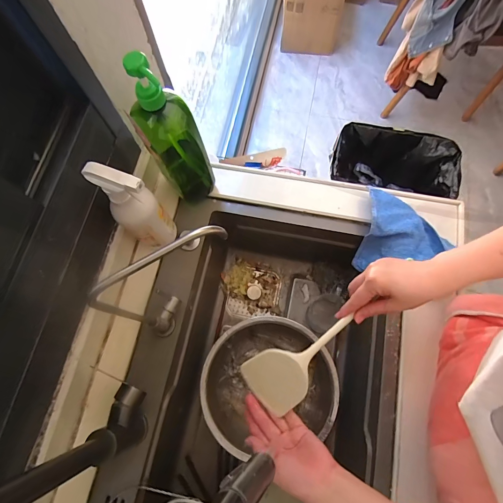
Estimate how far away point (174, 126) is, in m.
0.464
